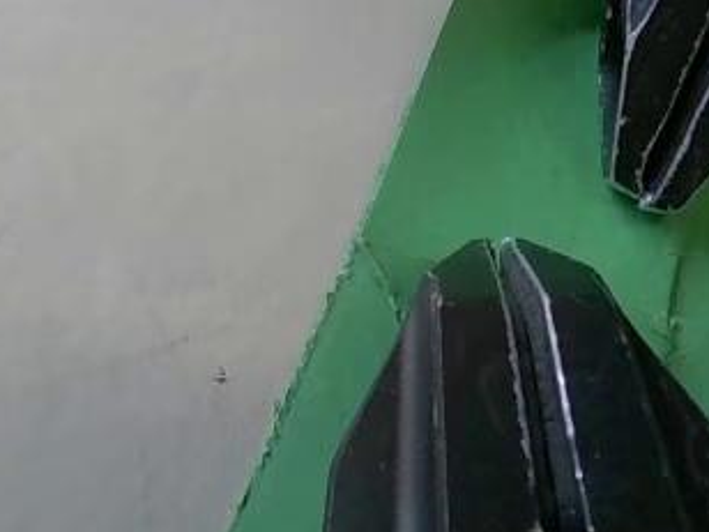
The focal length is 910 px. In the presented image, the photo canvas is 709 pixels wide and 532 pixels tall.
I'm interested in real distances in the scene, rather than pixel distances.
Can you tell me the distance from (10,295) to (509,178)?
0.206ft

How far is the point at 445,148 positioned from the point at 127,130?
1.72 inches

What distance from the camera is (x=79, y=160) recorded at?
0.124m

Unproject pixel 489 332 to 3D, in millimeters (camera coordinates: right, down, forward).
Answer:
(11, 5, 72)

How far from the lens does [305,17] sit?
13.2 centimetres

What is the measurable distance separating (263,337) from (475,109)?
0.133 feet

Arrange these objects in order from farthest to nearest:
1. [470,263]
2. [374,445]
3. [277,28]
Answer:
[277,28] → [470,263] → [374,445]

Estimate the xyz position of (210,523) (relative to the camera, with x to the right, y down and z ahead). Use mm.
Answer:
(-15, 27, 97)

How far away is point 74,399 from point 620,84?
7.1cm

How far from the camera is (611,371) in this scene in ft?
0.222

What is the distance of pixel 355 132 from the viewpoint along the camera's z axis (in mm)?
120

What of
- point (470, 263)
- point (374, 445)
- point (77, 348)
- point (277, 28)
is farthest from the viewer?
point (277, 28)

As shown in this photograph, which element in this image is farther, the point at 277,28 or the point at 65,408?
the point at 277,28

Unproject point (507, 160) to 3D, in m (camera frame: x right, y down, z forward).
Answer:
(0.019, -0.013, 0.113)

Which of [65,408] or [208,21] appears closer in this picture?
[65,408]

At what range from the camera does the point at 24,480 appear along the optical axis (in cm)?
10.3

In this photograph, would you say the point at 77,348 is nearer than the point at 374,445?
No

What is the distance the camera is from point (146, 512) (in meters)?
0.099

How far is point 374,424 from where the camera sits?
0.071 metres

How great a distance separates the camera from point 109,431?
104mm

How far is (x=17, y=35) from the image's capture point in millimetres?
136

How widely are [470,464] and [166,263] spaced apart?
63mm
